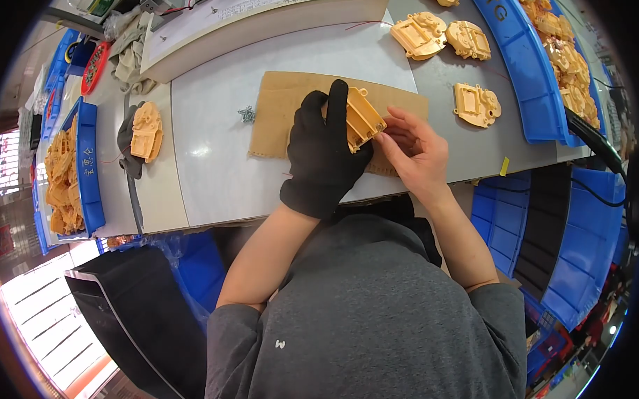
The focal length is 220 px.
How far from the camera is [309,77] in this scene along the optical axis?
26.4 cm

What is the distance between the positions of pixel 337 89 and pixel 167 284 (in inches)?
24.74

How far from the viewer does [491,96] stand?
0.238 meters

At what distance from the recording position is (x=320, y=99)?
212 millimetres

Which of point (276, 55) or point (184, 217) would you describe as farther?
point (184, 217)

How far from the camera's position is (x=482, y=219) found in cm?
92.3

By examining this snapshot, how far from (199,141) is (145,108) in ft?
0.428

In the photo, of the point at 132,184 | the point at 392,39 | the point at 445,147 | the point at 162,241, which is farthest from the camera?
the point at 162,241

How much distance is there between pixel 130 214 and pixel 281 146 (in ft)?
1.191

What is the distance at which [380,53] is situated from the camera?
25.7cm

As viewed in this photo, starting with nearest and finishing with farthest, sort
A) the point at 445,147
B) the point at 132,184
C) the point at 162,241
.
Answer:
1. the point at 445,147
2. the point at 132,184
3. the point at 162,241

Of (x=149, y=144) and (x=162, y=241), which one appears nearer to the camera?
(x=149, y=144)

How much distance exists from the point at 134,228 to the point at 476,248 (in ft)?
2.043

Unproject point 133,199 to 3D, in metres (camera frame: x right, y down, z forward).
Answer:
(-0.380, 0.000, 0.315)

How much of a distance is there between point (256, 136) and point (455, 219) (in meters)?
0.292

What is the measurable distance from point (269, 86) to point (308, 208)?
0.180m

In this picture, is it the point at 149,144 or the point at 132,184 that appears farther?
the point at 132,184

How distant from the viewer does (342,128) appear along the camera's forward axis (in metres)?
0.219

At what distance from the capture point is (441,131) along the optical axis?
275 mm

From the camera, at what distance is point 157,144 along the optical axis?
0.283 m

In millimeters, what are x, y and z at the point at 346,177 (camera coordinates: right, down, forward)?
(32, -26, 245)

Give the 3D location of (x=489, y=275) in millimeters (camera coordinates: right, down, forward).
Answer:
(266, 118, 241)

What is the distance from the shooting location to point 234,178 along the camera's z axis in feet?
0.974
